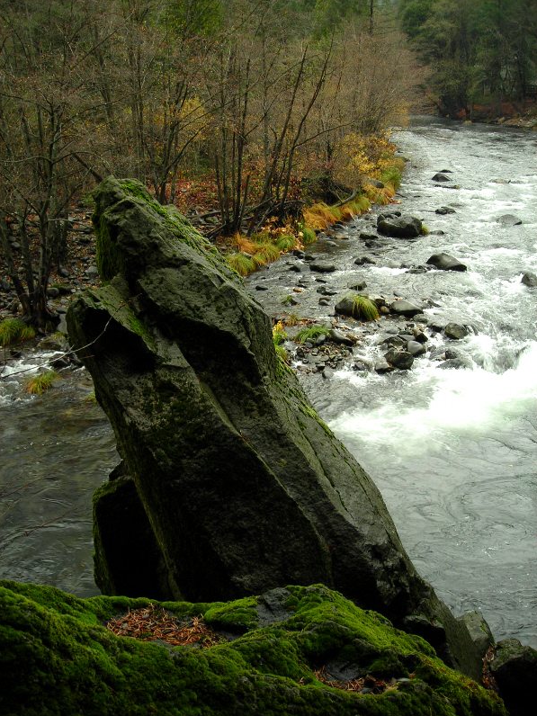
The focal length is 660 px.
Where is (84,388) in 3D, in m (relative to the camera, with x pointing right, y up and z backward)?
(-3.88, -0.63, -13.81)

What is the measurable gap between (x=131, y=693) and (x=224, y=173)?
860 inches

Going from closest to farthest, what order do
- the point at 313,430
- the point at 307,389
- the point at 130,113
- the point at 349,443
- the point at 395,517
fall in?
the point at 313,430 < the point at 395,517 < the point at 349,443 < the point at 307,389 < the point at 130,113

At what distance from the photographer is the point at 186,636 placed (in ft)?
13.4

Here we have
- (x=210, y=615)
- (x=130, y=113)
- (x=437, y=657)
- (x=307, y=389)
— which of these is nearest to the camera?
(x=210, y=615)

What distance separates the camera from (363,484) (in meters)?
6.85

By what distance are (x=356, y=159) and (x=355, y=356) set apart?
17.0 meters

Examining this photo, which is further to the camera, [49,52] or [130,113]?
[130,113]

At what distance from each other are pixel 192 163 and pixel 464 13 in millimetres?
54478

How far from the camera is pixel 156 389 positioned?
586 centimetres

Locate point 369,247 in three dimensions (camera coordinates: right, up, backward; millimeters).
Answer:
(3751, 4103, -24450)

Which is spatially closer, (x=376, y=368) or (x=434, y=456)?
(x=434, y=456)

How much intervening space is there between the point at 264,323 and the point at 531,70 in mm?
67618

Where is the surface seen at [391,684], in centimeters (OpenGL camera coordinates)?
(71, -188, -378)

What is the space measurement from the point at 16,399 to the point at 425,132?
50314 mm

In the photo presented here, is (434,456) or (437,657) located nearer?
(437,657)

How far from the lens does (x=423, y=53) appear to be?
70549 mm

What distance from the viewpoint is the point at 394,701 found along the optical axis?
137 inches

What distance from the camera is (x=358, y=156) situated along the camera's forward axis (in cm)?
3017

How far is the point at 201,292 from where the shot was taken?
257 inches

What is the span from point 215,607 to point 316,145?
26810 mm

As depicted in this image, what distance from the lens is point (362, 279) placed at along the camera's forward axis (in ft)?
67.9

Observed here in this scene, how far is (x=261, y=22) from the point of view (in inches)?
883
